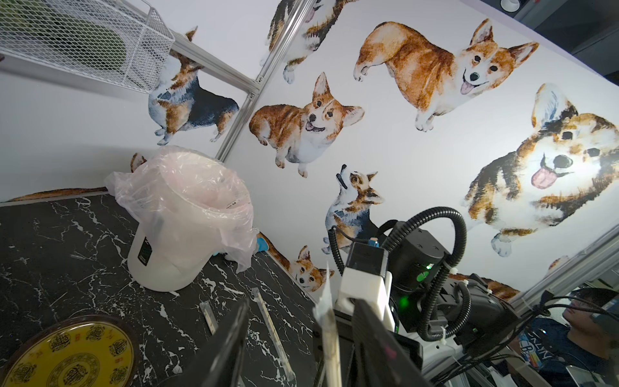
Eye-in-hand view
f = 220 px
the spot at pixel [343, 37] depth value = 70.4 centimetres
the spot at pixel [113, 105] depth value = 50.3 centimetres
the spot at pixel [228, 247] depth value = 37.9 centimetres
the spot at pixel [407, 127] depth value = 66.0 centimetres
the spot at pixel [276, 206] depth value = 85.1 centimetres
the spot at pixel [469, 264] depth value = 62.7 centimetres
